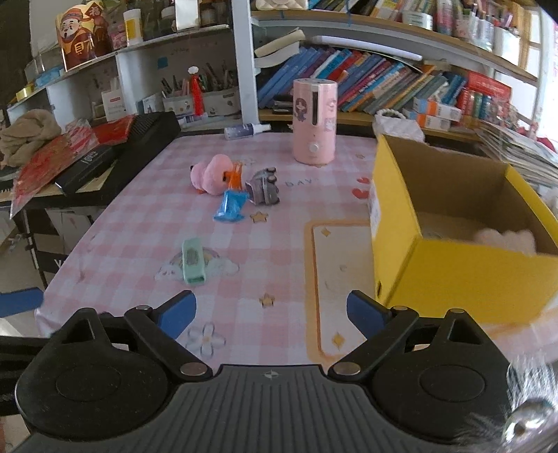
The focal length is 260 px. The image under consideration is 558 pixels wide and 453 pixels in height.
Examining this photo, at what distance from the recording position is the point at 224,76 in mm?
777

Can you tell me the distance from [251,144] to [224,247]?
0.351 metres

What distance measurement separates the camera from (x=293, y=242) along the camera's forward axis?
344 millimetres

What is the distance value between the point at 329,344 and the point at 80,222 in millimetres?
1310

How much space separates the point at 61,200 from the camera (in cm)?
49.9

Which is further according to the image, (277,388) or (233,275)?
(233,275)

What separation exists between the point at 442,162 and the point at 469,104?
0.582 m

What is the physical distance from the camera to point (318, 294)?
0.279m

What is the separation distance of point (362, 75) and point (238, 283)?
2.187ft

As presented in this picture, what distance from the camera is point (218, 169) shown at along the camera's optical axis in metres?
0.409

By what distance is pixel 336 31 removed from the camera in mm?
574

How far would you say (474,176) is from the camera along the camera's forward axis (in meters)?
0.310

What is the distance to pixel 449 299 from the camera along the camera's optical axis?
0.197 meters

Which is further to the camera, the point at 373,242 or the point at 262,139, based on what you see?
the point at 262,139

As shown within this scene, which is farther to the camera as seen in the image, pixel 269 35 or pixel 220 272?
pixel 269 35

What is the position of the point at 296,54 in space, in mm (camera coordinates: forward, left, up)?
(573, -71, 471)

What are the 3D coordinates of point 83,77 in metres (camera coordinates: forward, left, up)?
(0.798, 0.850, 0.706)

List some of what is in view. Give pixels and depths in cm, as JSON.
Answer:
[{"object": "pink plush duck", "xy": [210, 174], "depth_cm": 40.7}, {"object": "blue packet", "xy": [230, 206], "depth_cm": 37.0}, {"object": "grey toy car", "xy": [264, 186], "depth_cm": 38.5}, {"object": "mint green flat case", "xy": [193, 261], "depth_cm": 29.8}, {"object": "pink humidifier", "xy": [313, 121], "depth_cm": 44.9}, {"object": "yellow cardboard box", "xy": [453, 265], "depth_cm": 17.1}]
